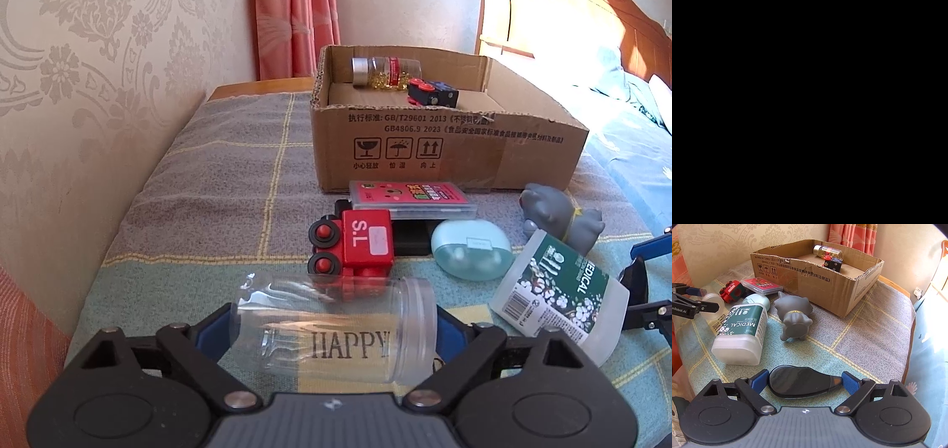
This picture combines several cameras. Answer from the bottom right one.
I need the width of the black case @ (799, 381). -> The real-world width of the black case @ (799, 381) is close to 3.2 centimetres.
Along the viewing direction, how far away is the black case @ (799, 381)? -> The black case @ (799, 381) sits 12.2 centimetres from the camera.
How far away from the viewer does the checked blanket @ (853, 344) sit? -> The estimated depth of the checked blanket @ (853, 344) from the camera is 18.5 centimetres.
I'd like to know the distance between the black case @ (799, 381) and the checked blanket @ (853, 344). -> Going straight from the black case @ (799, 381) to the checked blanket @ (853, 344) covers 10.6 centimetres.
